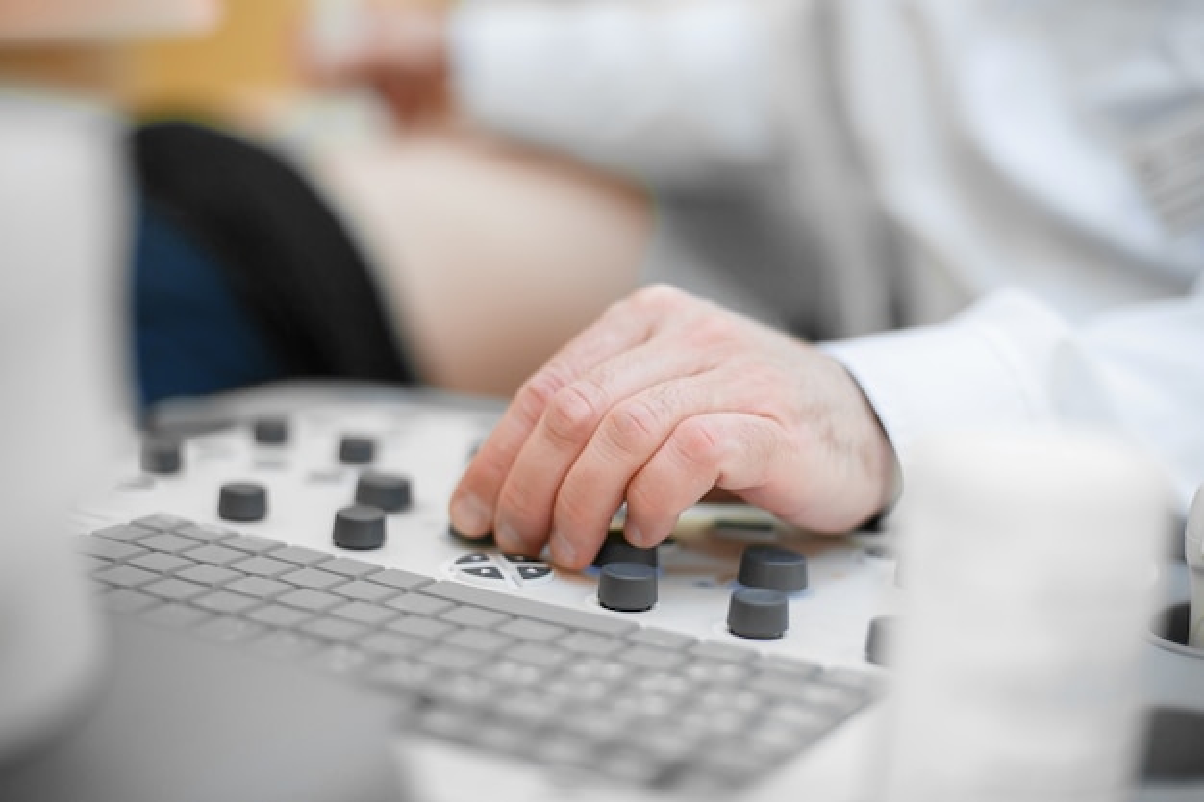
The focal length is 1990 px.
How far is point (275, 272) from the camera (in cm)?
104.5
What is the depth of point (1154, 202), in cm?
90.7
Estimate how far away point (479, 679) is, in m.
0.563
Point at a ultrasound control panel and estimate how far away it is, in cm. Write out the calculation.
Position in the image: (402, 522)
Edge pixels: (131, 447), (887, 608)
Apparent size = √((887 − 131)² + (608 − 447)²) = 773 px
Physical size ≈ 28.0 cm
Depth = focal length × physical size ÷ apparent size = 1990 × 28.0 ÷ 773 = 72.1 cm
